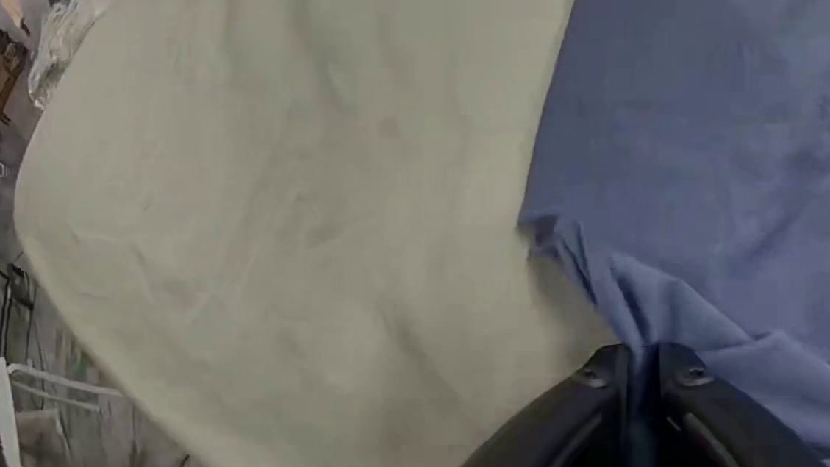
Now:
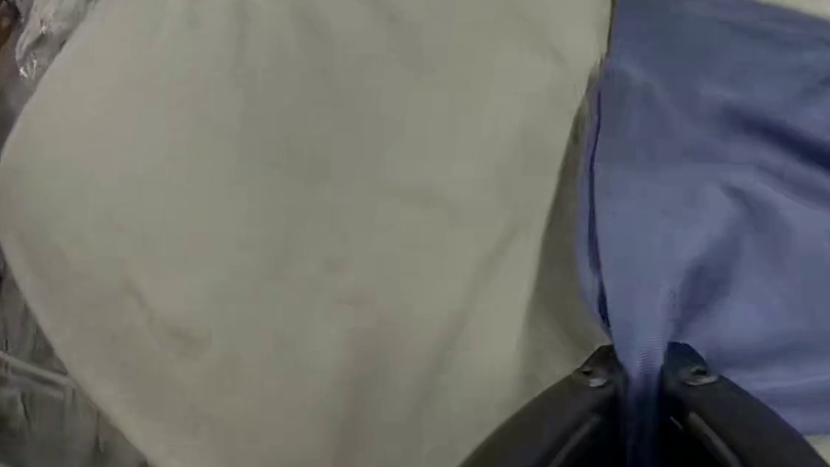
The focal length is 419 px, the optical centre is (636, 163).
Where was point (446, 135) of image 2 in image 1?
[428, 68]
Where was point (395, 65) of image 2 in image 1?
[381, 14]
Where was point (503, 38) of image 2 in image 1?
out of view
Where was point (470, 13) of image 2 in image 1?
out of view
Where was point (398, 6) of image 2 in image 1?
out of view
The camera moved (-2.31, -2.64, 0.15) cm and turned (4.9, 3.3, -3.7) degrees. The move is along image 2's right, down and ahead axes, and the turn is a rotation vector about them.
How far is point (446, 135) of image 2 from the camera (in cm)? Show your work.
Match in image 1: (428, 68)
Lens distortion: too large to triangulate
Depth by eye: about 19.5 cm
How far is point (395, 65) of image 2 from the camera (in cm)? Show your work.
Match in image 1: (381, 14)
Lens distortion: too large to triangulate
Depth by eye: about 21.2 cm
